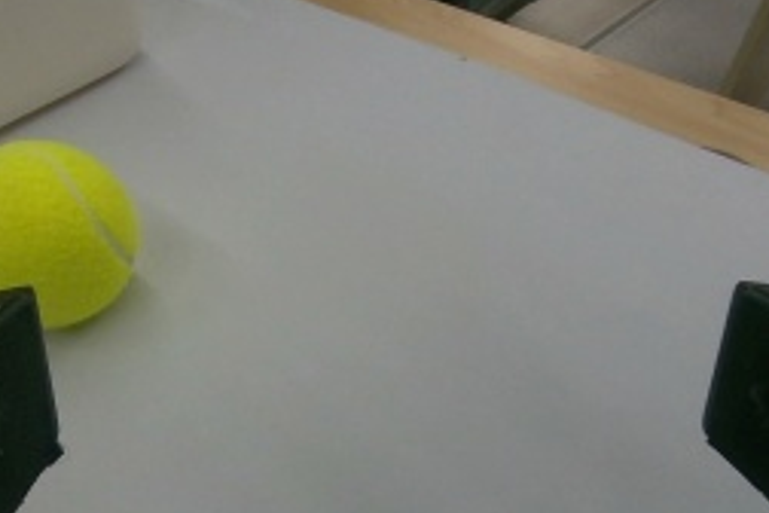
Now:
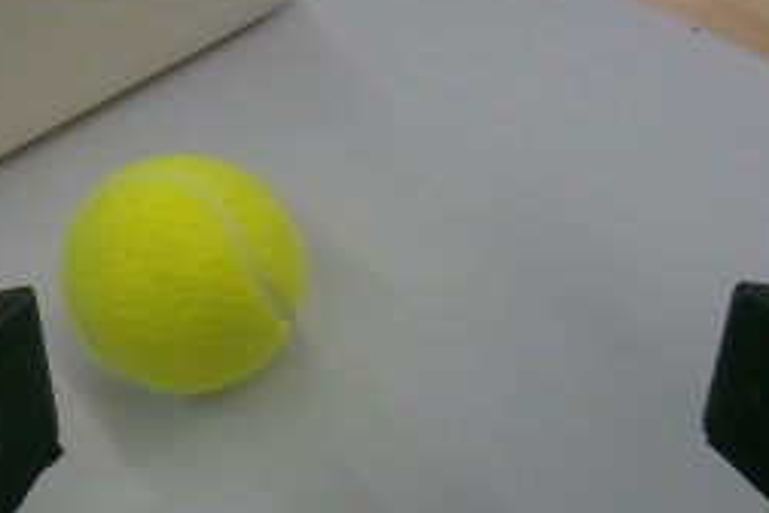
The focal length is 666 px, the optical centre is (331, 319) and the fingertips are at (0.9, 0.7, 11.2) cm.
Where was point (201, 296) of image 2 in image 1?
[46, 229]
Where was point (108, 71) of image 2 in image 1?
out of view
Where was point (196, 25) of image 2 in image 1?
[58, 74]
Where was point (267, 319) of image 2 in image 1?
[103, 252]
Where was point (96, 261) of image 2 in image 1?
out of view
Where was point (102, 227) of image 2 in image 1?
out of view
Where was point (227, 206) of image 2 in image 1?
[66, 167]
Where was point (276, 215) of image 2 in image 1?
[109, 177]
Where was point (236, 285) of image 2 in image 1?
[74, 222]
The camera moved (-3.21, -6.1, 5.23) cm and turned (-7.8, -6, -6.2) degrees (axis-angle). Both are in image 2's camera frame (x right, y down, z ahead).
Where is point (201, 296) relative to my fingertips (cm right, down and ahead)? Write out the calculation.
Same point in image 1: (46, 229)
Lens distortion: small
With the camera's turn undone = (46, 229) rotated by (7.8, 6, 6.2) degrees = (134, 113)
Parallax in y = 113 − 296 = -183 px
Pixels from centre = 113 − 319 = -206 px
Depth = (focal length × move down − pixels from centre × move ahead) / parallax = (666 × (-6.1) − (-206) × 5.23) / (-183) = (-4062.6 − (-1077.38)) / (-183) = -2985.22 / (-183) = 16.3 cm
Right of the camera = (x − centre x) × depth / focal length = (201 − 331) × 16.3 / 666 = -3.2 cm
Down from the camera = (y − centre y) × depth / focal length = (296 − 319) × 16.3 / 666 = -0.6 cm
From the fingertips = (right, down, depth) − fingertips = (-3.2, -0.6, 16.3) − (0.9, 0.7, 11.2) = (-4.1, -1.3, 5.1) cm
Between the fingers? no
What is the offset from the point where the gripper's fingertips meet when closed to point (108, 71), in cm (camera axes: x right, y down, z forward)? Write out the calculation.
Same point in image 1: out of view, so can't triangulate
Estimated depth ≈ 26.8 cm
Right of the camera = (x − centre x) × depth / focal length = (108 − 331) × 26.8 / 666 = -9.0 cm
Down from the camera = (y − centre y) × depth / focal length = (71 − 319) × 26.8 / 666 = -10.0 cm
From the fingertips = (right, down, depth) − fingertips = (-9.0, -10.0, 26.8) − (0.9, 0.7, 11.2) = (-9.9, -10.7, 15.6) cm
Between the fingers? no
